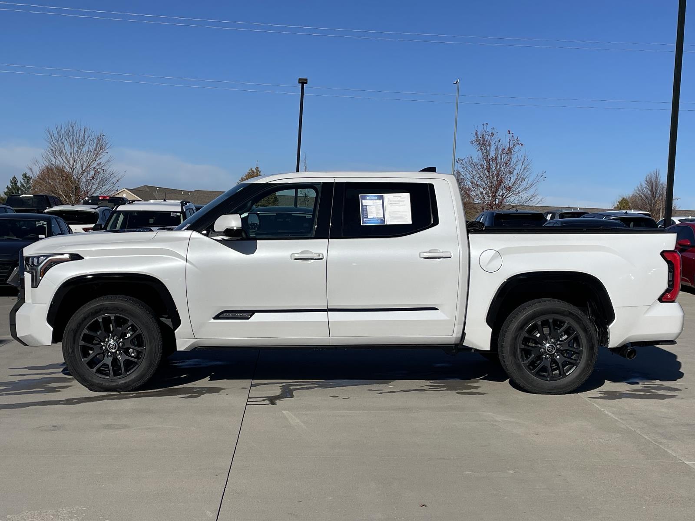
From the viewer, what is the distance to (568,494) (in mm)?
4195

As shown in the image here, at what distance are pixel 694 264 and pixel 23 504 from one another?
45.7ft

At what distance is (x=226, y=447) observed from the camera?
16.2ft

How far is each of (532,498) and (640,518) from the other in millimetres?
589

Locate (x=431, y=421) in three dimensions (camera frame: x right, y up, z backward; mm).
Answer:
(670, -1286, -5613)

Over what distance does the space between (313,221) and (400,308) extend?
1.09 m

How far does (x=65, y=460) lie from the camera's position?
4.64 meters

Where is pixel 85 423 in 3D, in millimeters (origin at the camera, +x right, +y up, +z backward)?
(-2032, -1263, -5469)

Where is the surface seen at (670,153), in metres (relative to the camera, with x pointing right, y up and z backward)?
(8.91, 2.94, -19.41)

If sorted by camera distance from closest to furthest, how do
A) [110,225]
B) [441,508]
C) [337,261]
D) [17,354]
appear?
[441,508], [337,261], [17,354], [110,225]

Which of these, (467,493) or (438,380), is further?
(438,380)

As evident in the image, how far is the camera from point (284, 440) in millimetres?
5113

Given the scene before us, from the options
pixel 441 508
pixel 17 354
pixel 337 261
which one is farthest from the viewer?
pixel 17 354

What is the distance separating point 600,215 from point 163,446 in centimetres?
2030

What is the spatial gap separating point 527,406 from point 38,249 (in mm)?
4512

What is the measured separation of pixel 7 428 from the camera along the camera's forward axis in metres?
5.31

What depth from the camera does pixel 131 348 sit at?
6238mm

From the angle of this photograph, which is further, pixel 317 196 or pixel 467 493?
pixel 317 196

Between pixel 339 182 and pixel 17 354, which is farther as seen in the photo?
pixel 17 354

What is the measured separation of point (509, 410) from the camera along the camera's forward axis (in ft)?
19.7

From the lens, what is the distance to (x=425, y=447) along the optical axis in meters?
4.99

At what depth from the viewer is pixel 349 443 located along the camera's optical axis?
5.07 meters

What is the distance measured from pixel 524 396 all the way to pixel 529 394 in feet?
0.35
